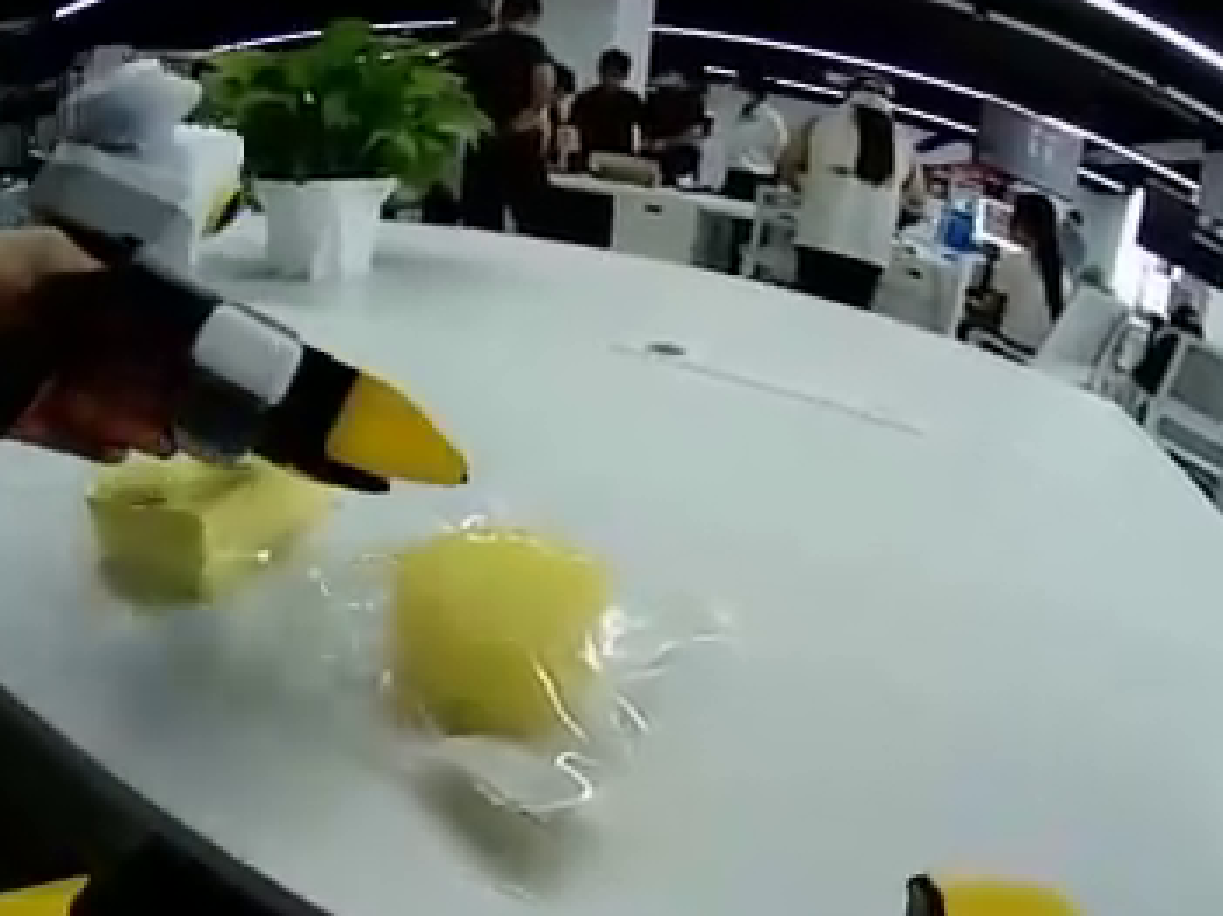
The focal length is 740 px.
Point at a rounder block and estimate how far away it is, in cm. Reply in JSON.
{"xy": [503, 625], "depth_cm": 24.0}
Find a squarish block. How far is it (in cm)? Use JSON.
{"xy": [189, 527], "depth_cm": 28.2}
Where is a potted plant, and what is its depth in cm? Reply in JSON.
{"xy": [336, 123], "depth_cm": 68.3}
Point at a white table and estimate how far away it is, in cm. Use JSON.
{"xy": [973, 653], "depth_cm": 30.5}
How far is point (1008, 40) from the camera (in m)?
3.390
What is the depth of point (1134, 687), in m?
0.284
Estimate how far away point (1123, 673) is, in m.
0.293
